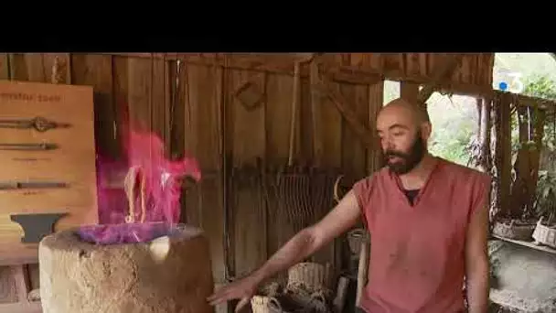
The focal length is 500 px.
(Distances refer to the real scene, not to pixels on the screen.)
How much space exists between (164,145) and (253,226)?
2.06ft

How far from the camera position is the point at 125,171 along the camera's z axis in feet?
7.01

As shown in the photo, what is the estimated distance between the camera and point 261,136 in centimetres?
253

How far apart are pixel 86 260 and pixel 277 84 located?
1667 millimetres

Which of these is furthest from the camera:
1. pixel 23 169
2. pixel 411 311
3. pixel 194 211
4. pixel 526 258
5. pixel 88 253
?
pixel 526 258

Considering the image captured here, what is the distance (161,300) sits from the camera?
3.61 feet

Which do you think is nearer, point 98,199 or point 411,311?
point 411,311

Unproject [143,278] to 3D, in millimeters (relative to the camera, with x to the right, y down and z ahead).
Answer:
(-293, 265, 1086)

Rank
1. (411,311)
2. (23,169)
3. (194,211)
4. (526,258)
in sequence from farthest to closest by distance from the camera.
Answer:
(526,258) > (194,211) > (23,169) > (411,311)

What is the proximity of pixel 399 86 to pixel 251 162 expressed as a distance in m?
1.01

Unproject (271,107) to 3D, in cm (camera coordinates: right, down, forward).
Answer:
(-4, -25, 257)

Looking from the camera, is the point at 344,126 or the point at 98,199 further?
the point at 344,126

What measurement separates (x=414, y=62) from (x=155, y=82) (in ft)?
4.95

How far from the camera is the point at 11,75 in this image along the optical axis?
1.91 meters

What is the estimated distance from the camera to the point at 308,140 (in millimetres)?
2672

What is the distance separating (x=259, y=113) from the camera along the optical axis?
253 centimetres

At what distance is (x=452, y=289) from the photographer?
1526mm

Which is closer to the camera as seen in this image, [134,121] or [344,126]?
[134,121]

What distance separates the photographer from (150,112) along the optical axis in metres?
2.22

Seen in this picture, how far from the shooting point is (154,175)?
2217mm

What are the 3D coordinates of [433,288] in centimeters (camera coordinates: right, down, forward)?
(47, 40, 153)

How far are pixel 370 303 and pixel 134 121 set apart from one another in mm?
1251

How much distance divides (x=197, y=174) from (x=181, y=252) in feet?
4.07
